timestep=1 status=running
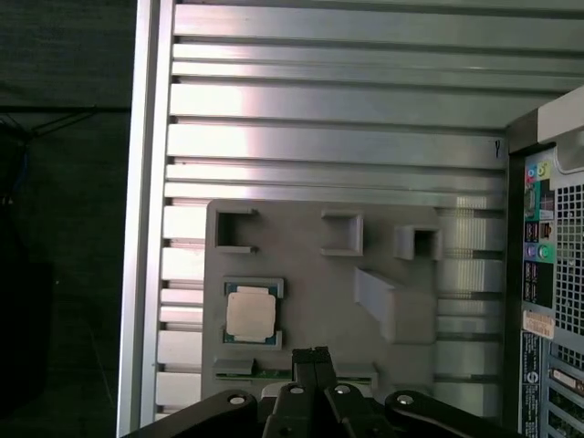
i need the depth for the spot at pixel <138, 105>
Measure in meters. 0.35
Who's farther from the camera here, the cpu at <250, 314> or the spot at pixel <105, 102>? spot at pixel <105, 102>
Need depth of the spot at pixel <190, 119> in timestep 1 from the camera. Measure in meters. 0.35
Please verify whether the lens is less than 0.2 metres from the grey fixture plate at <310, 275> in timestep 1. no
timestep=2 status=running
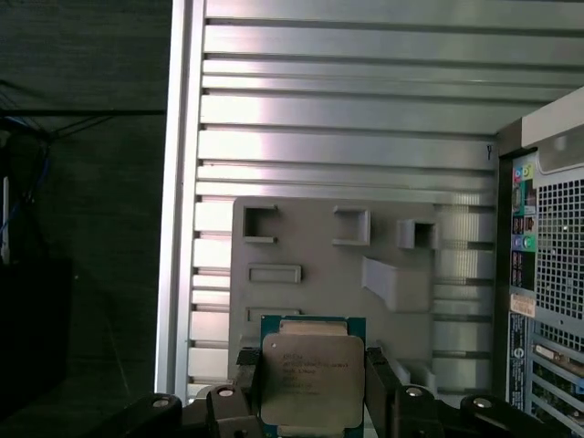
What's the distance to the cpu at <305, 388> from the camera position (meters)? 0.15
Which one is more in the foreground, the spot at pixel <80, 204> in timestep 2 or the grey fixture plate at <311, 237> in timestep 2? grey fixture plate at <311, 237> in timestep 2
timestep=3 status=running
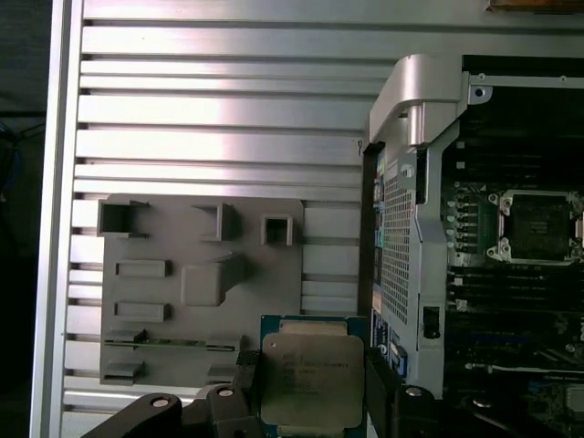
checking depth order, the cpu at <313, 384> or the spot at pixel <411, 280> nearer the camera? cpu at <313, 384>
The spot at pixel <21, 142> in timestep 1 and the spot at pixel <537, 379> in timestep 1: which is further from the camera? spot at pixel <21, 142> in timestep 1
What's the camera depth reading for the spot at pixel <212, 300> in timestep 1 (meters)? 0.34
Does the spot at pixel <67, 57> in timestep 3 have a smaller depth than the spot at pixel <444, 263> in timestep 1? no
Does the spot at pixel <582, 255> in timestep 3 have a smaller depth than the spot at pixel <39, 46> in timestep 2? yes
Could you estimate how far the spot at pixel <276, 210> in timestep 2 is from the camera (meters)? 0.39
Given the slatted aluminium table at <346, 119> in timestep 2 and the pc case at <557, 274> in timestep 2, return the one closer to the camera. pc case
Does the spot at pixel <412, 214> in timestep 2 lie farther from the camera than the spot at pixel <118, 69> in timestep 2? no
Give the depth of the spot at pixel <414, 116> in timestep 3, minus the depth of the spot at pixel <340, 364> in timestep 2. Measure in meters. 0.08
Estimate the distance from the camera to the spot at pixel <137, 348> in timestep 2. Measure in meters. 1.23
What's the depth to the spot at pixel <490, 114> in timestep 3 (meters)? 0.30
